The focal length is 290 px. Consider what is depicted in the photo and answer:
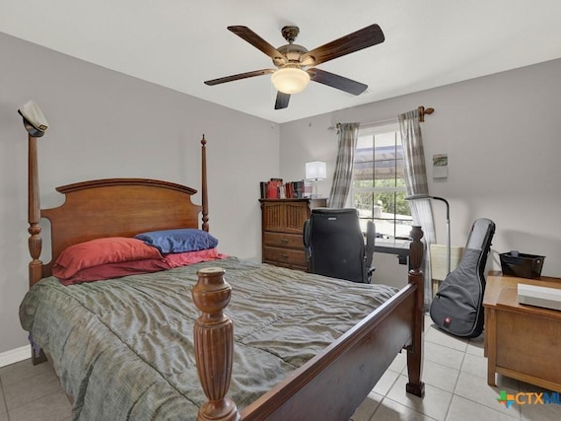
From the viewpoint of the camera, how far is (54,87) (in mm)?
2359

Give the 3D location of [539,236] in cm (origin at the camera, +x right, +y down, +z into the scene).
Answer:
(245, 24, 283)

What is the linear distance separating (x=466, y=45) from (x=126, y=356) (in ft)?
10.3

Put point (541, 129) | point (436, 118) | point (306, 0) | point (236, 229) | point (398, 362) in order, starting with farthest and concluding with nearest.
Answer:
point (236, 229), point (436, 118), point (541, 129), point (398, 362), point (306, 0)

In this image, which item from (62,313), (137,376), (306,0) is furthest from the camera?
(306,0)

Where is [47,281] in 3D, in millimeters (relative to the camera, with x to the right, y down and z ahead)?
(-1652, 503, 1980)

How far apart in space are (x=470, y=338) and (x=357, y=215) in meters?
1.45

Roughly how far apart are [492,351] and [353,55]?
2.46 m

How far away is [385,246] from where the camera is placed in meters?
3.27

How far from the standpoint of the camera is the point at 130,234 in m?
2.71

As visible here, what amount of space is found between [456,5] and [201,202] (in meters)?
2.91

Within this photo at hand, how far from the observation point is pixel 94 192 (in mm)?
2494

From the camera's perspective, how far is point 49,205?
7.64 ft

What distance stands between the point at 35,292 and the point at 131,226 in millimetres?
920

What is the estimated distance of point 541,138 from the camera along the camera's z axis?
2807 millimetres

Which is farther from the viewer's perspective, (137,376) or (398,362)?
(398,362)

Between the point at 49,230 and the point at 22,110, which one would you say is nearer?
the point at 22,110

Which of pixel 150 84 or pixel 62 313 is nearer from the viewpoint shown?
pixel 62 313

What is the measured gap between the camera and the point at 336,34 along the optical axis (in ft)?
7.27

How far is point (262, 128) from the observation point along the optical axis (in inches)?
174

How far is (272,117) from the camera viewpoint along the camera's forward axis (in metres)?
4.42

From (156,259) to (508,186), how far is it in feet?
11.3

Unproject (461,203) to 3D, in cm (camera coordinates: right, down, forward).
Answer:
(199, -8, 324)
